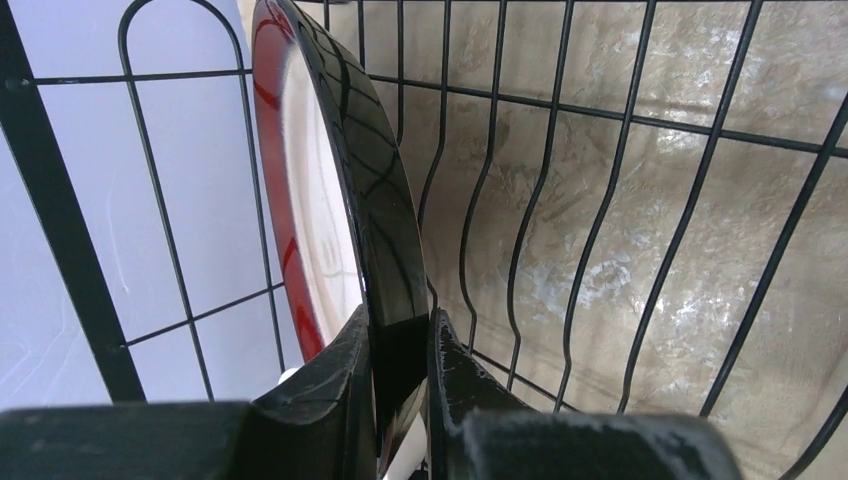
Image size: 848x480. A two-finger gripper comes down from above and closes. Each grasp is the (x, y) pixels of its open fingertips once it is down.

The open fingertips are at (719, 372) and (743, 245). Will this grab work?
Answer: No

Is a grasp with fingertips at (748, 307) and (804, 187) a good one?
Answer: Yes

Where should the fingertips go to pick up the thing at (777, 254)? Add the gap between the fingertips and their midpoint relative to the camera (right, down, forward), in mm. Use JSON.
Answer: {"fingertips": [[731, 239], [822, 265]], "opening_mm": 25, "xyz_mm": [115, 3, 142]}

